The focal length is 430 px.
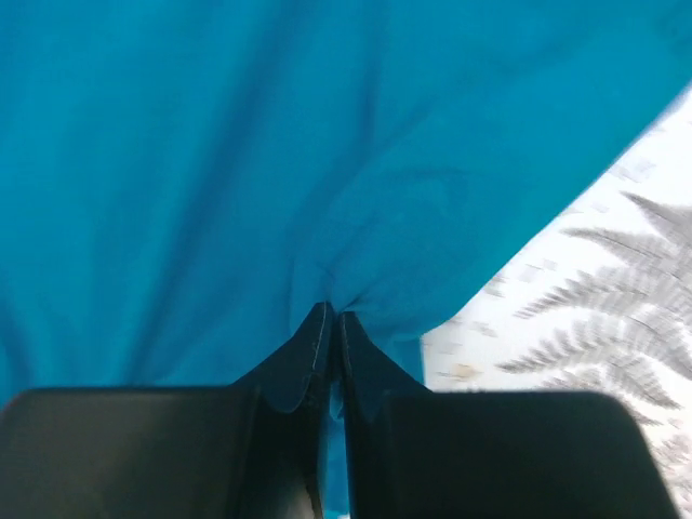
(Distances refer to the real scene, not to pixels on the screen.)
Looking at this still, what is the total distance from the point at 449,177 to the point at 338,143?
4.8 cm

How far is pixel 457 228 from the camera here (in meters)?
0.180

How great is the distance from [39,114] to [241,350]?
0.452 feet

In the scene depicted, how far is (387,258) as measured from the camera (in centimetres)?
18.5

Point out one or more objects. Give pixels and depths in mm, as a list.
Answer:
- cloth [270,163]: 184 mm

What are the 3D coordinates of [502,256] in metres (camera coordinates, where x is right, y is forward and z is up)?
(0.073, 0.187, 0.003)

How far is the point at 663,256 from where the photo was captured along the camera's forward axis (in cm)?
18.5

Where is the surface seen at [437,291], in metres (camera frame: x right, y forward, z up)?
(0.044, 0.188, -0.012)

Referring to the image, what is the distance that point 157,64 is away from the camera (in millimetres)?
172

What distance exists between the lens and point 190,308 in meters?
0.209

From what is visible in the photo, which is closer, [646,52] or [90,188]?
[646,52]

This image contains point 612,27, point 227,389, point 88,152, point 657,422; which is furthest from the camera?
point 657,422

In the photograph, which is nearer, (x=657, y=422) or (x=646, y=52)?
(x=646, y=52)

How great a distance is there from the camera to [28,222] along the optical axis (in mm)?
199

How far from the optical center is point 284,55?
169 mm

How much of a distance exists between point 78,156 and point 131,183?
0.083 feet

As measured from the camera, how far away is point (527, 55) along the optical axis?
160mm

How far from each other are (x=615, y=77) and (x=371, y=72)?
0.303 ft
